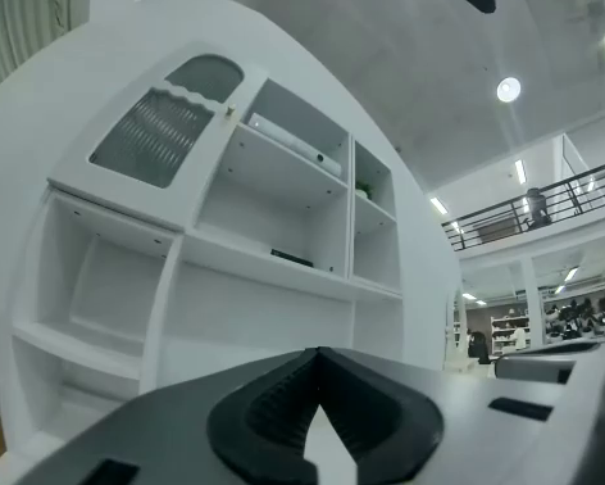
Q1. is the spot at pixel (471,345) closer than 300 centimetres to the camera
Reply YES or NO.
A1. YES

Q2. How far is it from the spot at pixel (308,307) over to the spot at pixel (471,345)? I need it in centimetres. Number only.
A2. 238.7

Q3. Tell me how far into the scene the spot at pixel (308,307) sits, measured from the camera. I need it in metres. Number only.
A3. 0.673

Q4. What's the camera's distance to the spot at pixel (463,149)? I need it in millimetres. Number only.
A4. 2994

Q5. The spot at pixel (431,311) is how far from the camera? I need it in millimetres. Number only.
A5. 1215

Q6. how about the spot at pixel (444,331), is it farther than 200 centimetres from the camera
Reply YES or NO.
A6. NO

